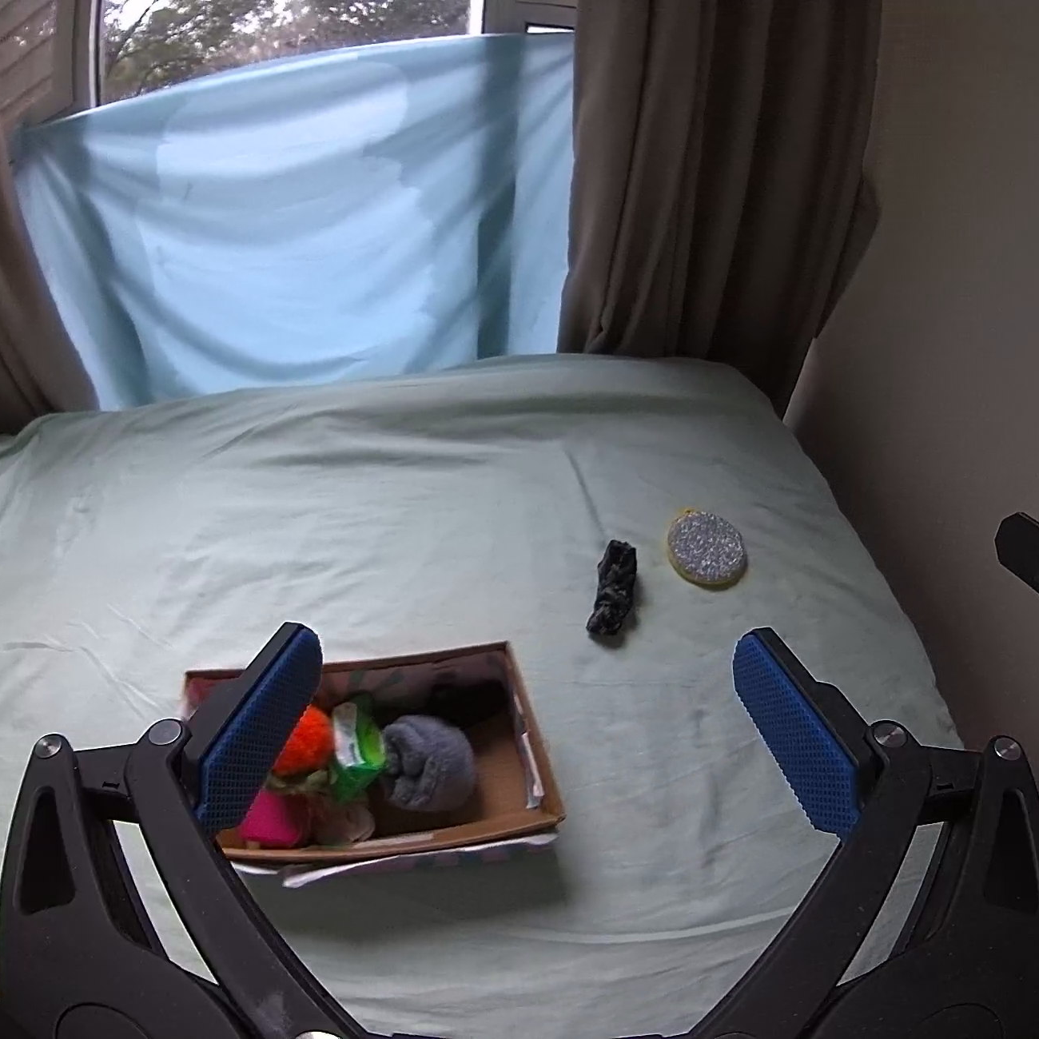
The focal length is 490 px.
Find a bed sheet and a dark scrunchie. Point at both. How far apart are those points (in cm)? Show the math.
Bed sheet: at (370, 520), depth ≈ 61.2 cm
Dark scrunchie: at (614, 592), depth ≈ 52.5 cm
Gap in the image plane ≈ 30.7 cm
Depth gap = 61.2 - 52.5 = 8.7 cm
Total distance = √(gap in the image plane² + depth gap²) = √(30.7² + 8.7²) = 31.9 cm
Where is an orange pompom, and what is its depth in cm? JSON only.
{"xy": [306, 740], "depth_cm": 33.1}
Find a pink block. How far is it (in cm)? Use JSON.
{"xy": [270, 824], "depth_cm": 31.1}
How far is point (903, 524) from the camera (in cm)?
65.7
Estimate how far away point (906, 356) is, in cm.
61.2
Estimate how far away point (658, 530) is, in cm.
63.1
